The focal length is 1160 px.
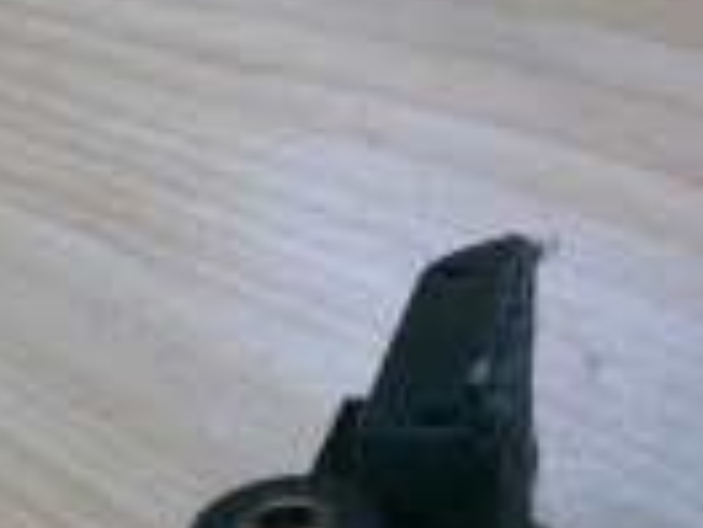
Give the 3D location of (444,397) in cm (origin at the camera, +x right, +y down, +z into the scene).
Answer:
(0.6, 0.9, 7.7)

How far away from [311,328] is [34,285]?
36 mm

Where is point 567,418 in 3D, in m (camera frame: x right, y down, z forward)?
(0.025, 0.018, 0.132)

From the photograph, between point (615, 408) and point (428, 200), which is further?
point (428, 200)

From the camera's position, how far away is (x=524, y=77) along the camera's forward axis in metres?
0.162

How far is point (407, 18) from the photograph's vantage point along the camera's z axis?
0.564 ft

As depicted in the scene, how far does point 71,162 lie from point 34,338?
2.7cm

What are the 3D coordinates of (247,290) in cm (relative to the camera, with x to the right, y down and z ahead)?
(-1.2, 0.3, 15.0)

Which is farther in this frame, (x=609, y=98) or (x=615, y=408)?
(x=609, y=98)

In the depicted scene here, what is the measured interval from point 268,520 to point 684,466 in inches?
2.69

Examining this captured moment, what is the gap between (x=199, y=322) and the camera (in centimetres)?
14.8

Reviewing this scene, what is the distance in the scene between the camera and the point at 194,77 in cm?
17.2

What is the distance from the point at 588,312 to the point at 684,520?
0.095 feet

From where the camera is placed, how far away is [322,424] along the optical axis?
138 mm

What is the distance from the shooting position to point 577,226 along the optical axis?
14.7 centimetres

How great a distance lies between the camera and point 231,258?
153mm

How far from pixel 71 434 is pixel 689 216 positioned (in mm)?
79

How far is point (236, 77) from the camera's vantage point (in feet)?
0.560

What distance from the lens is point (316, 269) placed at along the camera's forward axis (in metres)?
0.150
